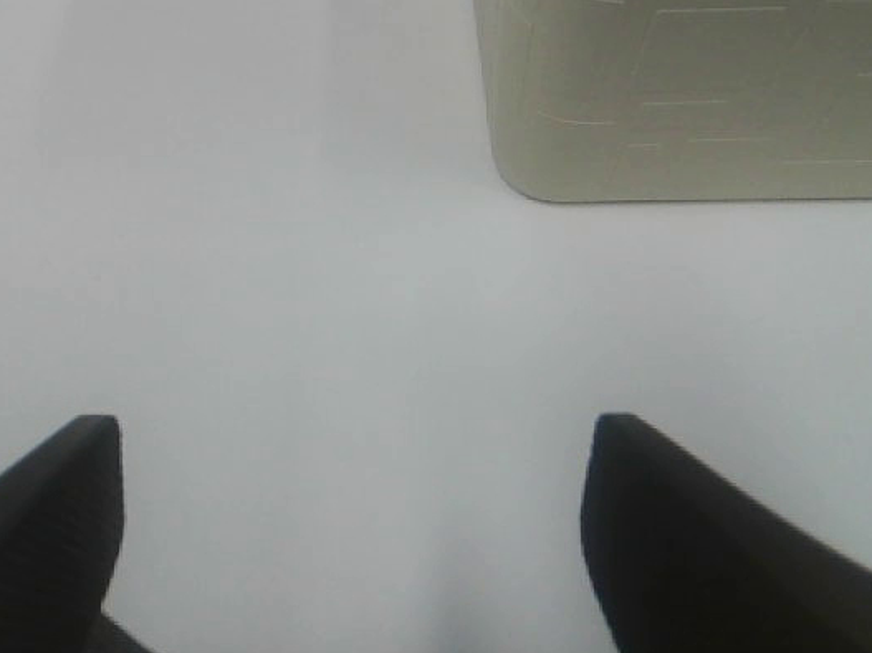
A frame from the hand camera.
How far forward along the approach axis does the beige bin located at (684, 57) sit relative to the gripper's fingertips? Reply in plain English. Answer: For the fingertips to be even with the beige bin located at (684, 57), the arm must advance 8.7 inches.
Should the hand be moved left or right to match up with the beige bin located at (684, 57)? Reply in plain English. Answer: Relative to the end effector, the beige bin located at (684, 57) falls on the right.
